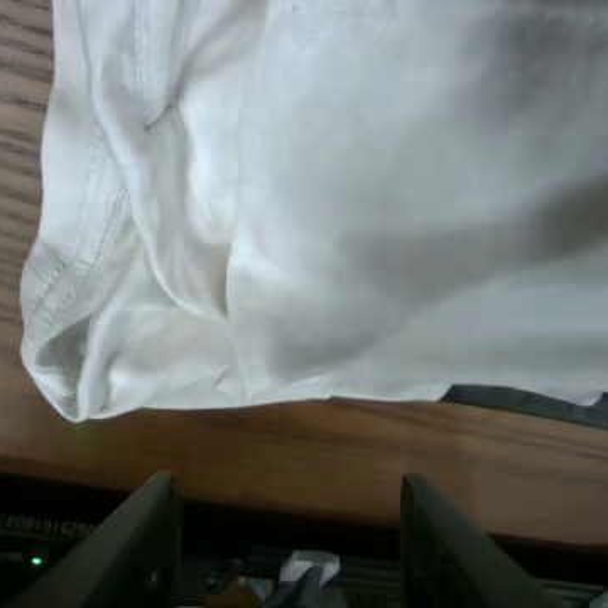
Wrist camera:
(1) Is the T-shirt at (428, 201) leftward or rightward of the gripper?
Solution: Right.
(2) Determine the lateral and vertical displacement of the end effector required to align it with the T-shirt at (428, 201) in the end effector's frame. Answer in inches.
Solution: Right: 1.3 inches; up: 1.5 inches.
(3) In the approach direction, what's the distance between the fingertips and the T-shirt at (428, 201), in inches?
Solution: 2.1 inches.
